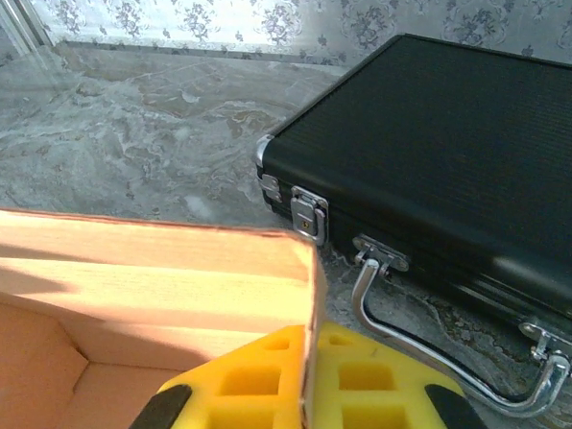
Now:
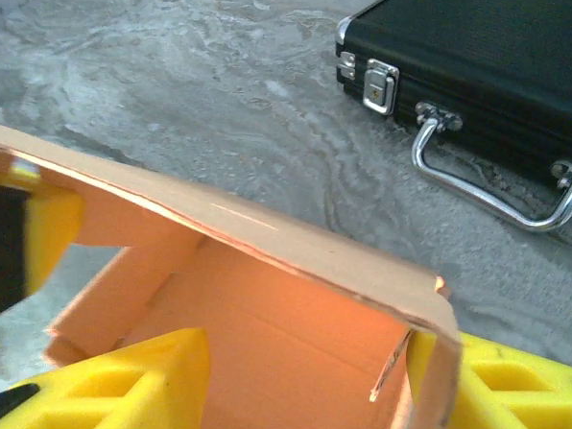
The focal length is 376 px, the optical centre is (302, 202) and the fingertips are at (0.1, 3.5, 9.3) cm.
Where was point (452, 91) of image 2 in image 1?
[390, 228]
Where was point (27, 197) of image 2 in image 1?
out of view
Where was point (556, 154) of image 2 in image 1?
[523, 312]
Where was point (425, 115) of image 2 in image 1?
[364, 254]
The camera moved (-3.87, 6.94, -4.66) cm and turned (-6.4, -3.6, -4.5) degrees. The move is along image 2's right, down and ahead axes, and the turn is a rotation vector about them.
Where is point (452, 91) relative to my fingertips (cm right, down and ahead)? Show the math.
Same point in image 1: (390, 228)
Lens distortion: small
Without the rotation = (390, 228) rotated by (6.4, 3.6, 4.5) degrees = (414, 194)
Parallax in y = 194 − 91 = 103 px
Pixels from centre = 194 − 202 = -8 px
Depth = (focal length × move down − pixels from centre × move ahead) / parallax = (376 × 6.94 − (-8) × (-4.66)) / 103 = (2609.44 − 37.28) / 103 = 2572.16 / 103 = 25.0 cm
Right of the camera = (x − centre x) × depth / focal length = (452 − 302) × 25.0 / 376 = 10.0 cm
Down from the camera = (y − centre y) × depth / focal length = (91 − 202) × 25.0 / 376 = -7.4 cm
Offset = (right, down, depth) − fingertips = (10.0, -7.4, 25.0) − (0.1, 3.5, 9.3) = (9.9, -10.9, 15.7) cm
If I closed now, would that point be between the fingertips? no
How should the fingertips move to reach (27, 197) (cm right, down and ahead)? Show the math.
Same point in image 1: out of view, so can't triangulate
Depth by eye ≈ 11.2 cm
Right of the camera = (x − centre x) × depth / focal length = (27 − 302) × 11.2 / 376 = -8.2 cm
Down from the camera = (y − centre y) × depth / focal length = (197 − 202) × 11.2 / 376 = -0.1 cm
Offset = (right, down, depth) − fingertips = (-8.2, -0.1, 11.2) − (0.1, 3.5, 9.3) = (-8.3, -3.6, 1.9) cm
If I closed now, would that point be between the fingertips? no
